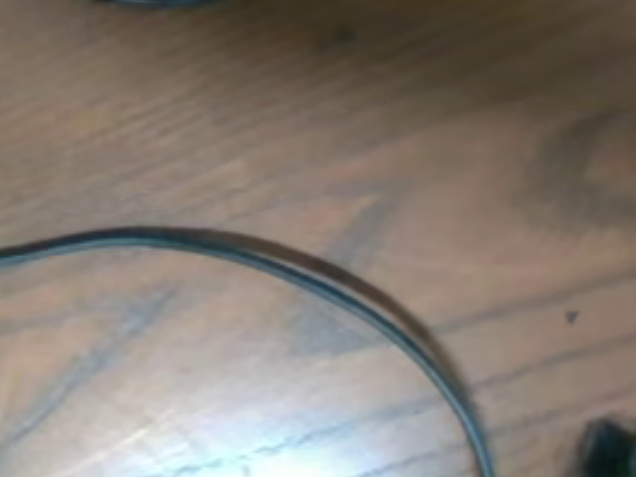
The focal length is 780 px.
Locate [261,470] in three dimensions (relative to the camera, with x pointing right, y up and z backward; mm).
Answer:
(-21, -81, -273)

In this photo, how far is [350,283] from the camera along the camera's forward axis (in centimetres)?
27.5

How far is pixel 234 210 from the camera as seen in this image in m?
0.272

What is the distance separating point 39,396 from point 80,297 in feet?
0.126

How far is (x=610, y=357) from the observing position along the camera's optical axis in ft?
0.921

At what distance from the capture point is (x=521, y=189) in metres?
0.279

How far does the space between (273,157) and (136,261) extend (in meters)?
0.060

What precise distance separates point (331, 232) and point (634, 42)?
0.120 metres

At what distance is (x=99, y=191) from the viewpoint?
269 millimetres

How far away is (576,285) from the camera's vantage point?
0.280 m

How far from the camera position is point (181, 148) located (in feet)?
0.890

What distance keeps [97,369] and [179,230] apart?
57 mm

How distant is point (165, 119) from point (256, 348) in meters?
0.086

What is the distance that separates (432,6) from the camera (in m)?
0.277

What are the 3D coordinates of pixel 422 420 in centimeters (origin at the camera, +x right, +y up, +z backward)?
(3.4, -6.2, -27.6)

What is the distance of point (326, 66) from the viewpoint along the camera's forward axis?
0.901ft

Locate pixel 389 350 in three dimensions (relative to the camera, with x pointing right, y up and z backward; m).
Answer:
(0.023, -0.038, -0.276)

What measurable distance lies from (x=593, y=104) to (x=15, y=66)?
20.1 cm
